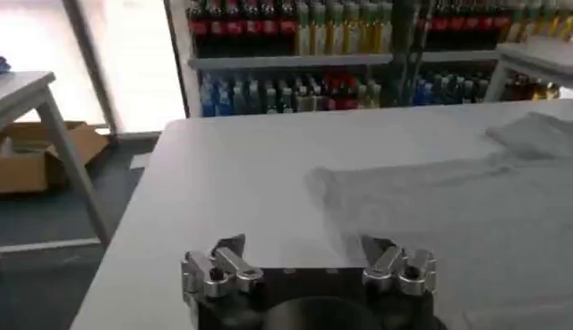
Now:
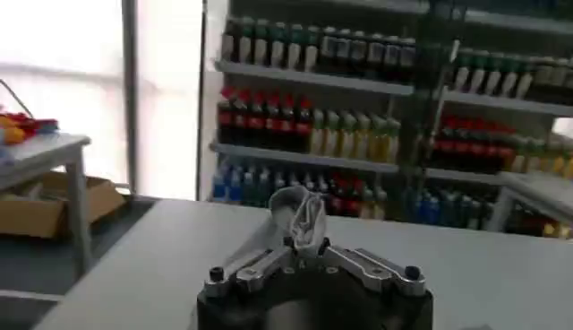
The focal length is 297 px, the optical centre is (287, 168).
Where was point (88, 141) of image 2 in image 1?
[52, 76]
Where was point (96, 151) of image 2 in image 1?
[60, 90]
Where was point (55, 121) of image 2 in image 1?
[3, 59]
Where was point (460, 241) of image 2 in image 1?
[482, 115]
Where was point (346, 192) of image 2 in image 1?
[341, 91]
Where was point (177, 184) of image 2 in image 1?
[159, 113]
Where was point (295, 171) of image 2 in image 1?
[285, 77]
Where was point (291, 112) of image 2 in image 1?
[272, 9]
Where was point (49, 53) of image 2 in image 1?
out of view
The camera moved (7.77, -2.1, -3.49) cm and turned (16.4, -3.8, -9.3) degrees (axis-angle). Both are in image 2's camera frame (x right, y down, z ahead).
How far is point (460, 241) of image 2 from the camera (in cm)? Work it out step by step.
Match in image 1: (482, 115)
Lens distortion: small
Corrected for the turn = (482, 115) rotated by (-16.4, 3.8, 9.3) degrees = (512, 236)
Parallax in x = 512 - 460 = 52 px
Pixels from centre = 512 - 287 = 225 px
Depth = (focal length × move right - pixels from centre × move ahead) / parallax = (297 × 7.77 - 225 × (-3.49)) / 52 = (2307.69 - (-785.25)) / 52 = 3092.94 / 52 = 59.5 cm
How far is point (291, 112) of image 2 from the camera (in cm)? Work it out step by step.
Match in image 1: (272, 9)
Lens distortion: small
Corrected for the turn = (272, 9) rotated by (-16.4, 3.8, 9.3) degrees = (309, 107)
Parallax in x = 309 - 291 = 18 px
Pixels from centre = 309 - 287 = 22 px
Depth = (focal length × move right - pixels from centre × move ahead) / parallax = (297 × 7.77 - 22 × (-3.49)) / 18 = (2307.69 - (-76.78)) / 18 = 2384.47 / 18 = 132.5 cm
